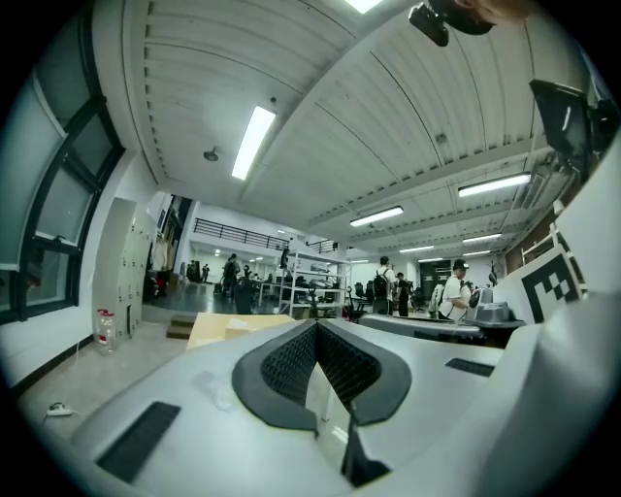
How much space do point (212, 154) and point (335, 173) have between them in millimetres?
1678

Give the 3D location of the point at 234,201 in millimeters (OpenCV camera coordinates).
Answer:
(-1699, -1021, 2872)

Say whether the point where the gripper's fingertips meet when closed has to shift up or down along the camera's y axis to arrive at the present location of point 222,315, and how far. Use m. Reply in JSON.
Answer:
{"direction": "down", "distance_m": 0.599}

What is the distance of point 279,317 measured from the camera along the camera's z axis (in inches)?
59.82

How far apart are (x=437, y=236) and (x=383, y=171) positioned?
3802 mm

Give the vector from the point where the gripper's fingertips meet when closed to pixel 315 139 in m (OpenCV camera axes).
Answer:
(0.023, -1.371, 1.421)

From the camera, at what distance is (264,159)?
165.9 centimetres

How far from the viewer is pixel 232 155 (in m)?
1.763

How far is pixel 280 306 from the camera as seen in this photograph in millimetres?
3316

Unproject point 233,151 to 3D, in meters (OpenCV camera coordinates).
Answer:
(-1.117, -1.357, 1.694)

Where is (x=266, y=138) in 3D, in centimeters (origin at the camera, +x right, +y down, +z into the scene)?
(-57.6, -136.0, 151.7)

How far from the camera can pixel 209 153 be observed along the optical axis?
4.162ft

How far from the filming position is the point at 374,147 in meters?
1.533

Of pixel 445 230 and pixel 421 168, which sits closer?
pixel 421 168

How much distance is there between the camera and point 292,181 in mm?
2373

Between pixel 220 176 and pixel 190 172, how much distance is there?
0.604 metres

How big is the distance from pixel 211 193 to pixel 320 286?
3.280 metres

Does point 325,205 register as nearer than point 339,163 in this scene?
No

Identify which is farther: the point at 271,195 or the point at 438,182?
the point at 271,195

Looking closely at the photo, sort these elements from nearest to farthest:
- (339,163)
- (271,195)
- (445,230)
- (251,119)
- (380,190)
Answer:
(251,119)
(339,163)
(380,190)
(271,195)
(445,230)

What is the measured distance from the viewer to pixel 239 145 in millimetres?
1589

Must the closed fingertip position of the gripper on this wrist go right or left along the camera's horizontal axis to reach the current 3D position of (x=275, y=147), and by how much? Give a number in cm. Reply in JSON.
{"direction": "left", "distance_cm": 44.4}

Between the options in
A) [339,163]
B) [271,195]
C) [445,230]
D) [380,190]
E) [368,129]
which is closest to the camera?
[368,129]

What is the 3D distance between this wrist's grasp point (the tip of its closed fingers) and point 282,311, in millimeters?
3492

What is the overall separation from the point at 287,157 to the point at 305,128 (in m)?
0.542

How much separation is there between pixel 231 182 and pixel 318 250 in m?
4.080

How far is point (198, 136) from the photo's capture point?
4.429 ft
